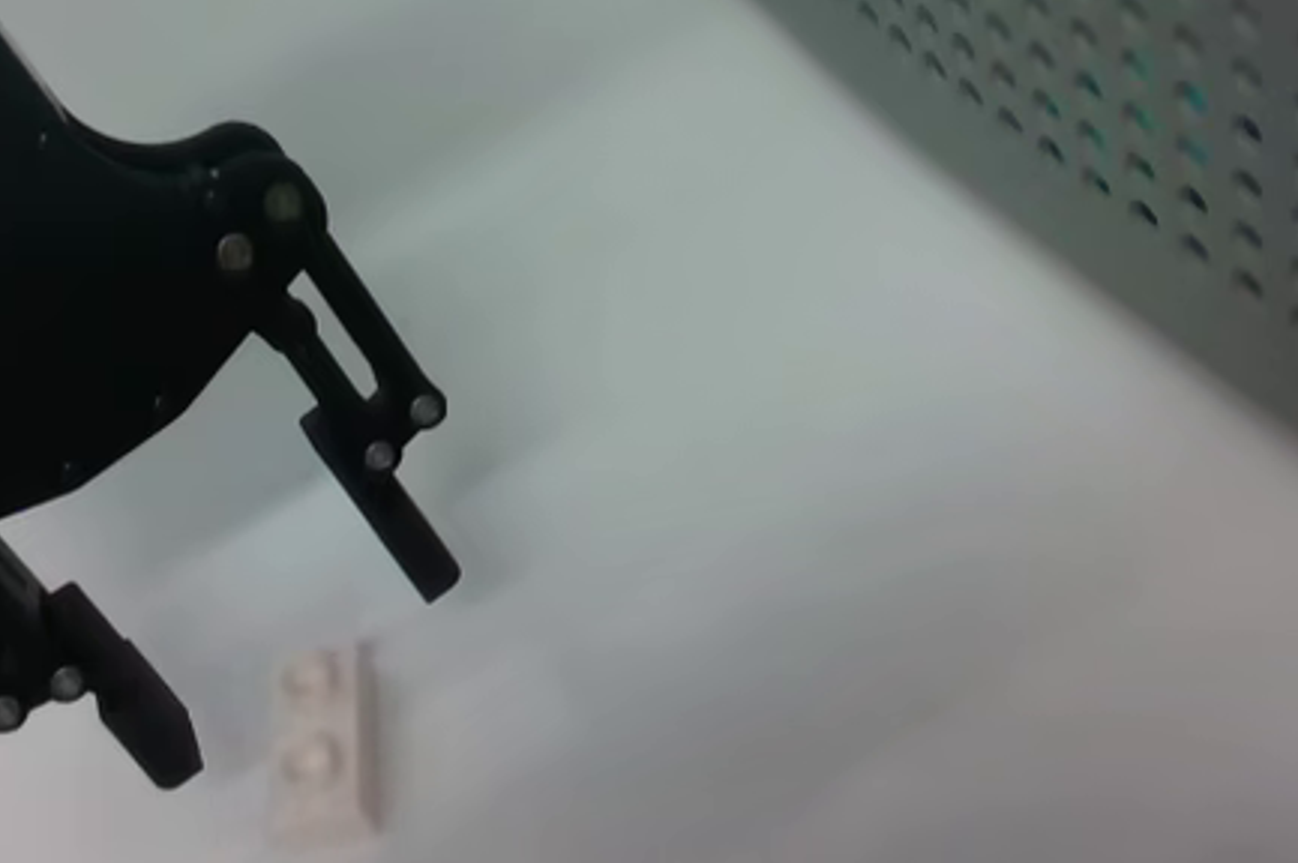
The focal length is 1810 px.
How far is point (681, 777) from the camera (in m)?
0.283
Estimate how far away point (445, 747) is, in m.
0.300
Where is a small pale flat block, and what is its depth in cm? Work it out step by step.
Location: (331, 744)
Edges: (320, 647), (331, 845)
Size in the image = sqrt((331 - 320)^2 + (845 - 647)^2) = 198 px
True size ≈ 3.2 cm
Depth = focal length * true size / size in the image = 1810 * 3.2 / 198 = 29.3 cm
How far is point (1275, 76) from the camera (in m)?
0.234
